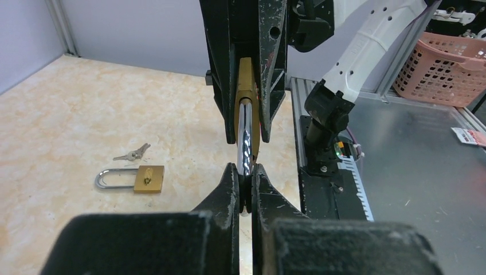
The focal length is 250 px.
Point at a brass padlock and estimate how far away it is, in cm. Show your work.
Position in the image: (149, 179)
Edges: (95, 179), (163, 179)
Size in pixels = 163 - 95 = 68 px
Actual size ~ 11.7 cm
Depth = focal length * actual size / size in pixels = 250 * 11.7 / 68 = 43.0 cm
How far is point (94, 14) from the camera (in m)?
0.725
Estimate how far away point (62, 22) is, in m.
0.735
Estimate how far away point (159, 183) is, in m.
0.443
